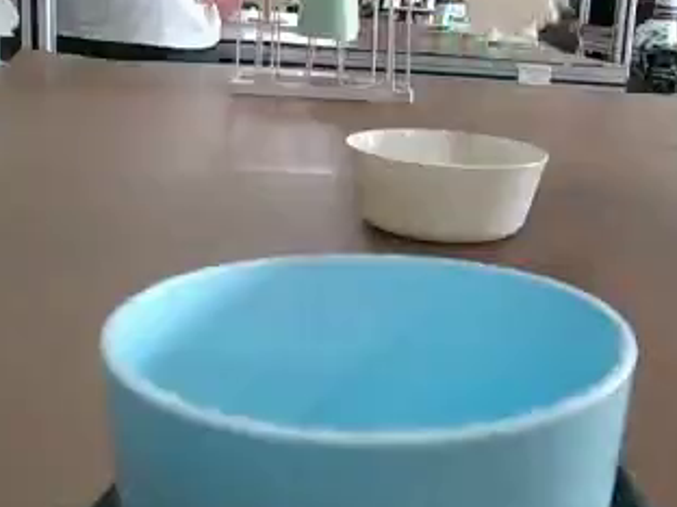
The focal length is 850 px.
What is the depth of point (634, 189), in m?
0.643
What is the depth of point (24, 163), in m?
0.578
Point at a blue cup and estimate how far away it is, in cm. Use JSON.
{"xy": [367, 447], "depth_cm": 8.4}
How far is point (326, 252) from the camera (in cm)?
43.4
